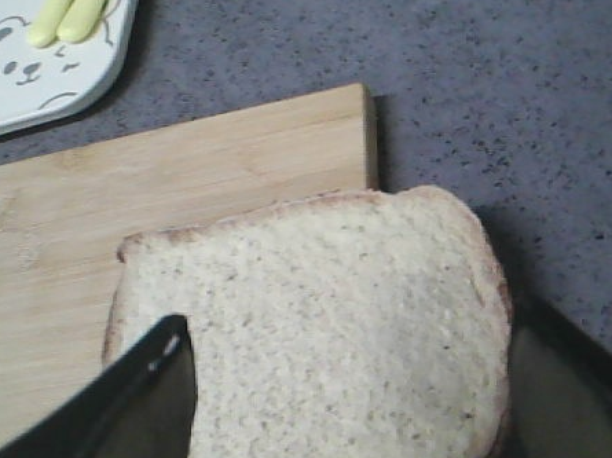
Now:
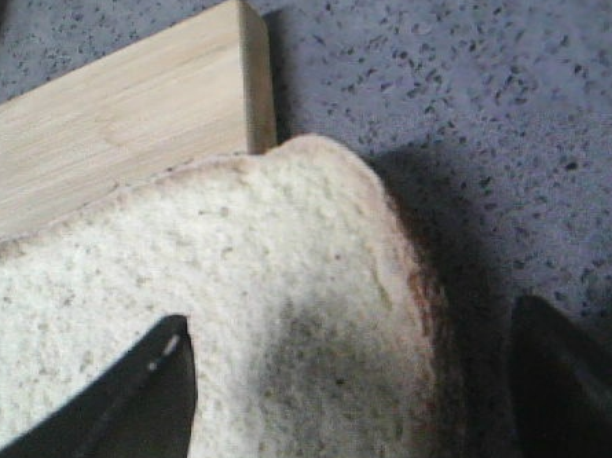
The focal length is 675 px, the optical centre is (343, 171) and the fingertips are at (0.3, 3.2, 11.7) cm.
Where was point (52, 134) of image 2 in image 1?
[200, 158]
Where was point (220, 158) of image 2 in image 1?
[361, 192]
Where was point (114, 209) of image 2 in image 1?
[273, 217]
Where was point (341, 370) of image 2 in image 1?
[446, 341]
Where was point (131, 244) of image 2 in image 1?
[286, 242]
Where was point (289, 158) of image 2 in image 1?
[414, 199]
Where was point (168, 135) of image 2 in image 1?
[300, 172]
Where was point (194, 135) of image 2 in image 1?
[321, 175]
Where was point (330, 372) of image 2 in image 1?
[439, 341]
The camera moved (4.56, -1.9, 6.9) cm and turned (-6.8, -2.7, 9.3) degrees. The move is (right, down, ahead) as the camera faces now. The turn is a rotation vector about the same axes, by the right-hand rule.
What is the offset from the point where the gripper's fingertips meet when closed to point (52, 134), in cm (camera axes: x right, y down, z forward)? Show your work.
In image 1: (200, 158)
Lens distortion: small
Corrected for the turn = (200, 158) rotated by (6.8, 2.7, -9.3) degrees = (225, 99)
Shift in x = 225 - 52 = 173 px
Pixels from centre = 225 - 343 = -118 px
Depth = (focal length * move right - pixels from centre * move ahead) / shift = (675 * 4.56 - (-118) * 6.9) / 173 = (3078 - (-814.2)) / 173 = 3892.2 / 173 = 22.5 cm
Right of the camera = (x - centre x) * depth / focal length = (52 - 343) * 22.5 / 675 = -9.7 cm
Down from the camera = (y - centre y) * depth / focal length = (134 - 171) * 22.5 / 675 = -1.2 cm
From the fingertips = (right, down, depth) - fingertips = (-9.7, -1.2, 22.5) - (0.3, 3.2, 11.7) = (-10.0, -4.4, 10.8) cm
Between the fingers? no
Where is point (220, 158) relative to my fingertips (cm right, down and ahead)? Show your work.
In image 1: (361, 192)
Lens distortion: small
Corrected for the turn = (361, 192) rotated by (6.8, 2.7, -9.3) degrees = (390, 106)
Shift in x = 390 - 220 = 170 px
Pixels from centre = 390 - 343 = 47 px
Depth = (focal length * move right - pixels from centre * move ahead) / shift = (675 * 4.56 - 47 * 6.9) / 170 = (3078 - 324.3) / 170 = 2753.7 / 170 = 16.2 cm
Right of the camera = (x - centre x) * depth / focal length = (220 - 343) * 16.2 / 675 = -3.0 cm
Down from the camera = (y - centre y) * depth / focal length = (158 - 171) * 16.2 / 675 = -0.3 cm
From the fingertips = (right, down, depth) - fingertips = (-3.0, -0.3, 16.2) - (0.3, 3.2, 11.7) = (-3.3, -3.5, 4.5) cm
Between the fingers? no
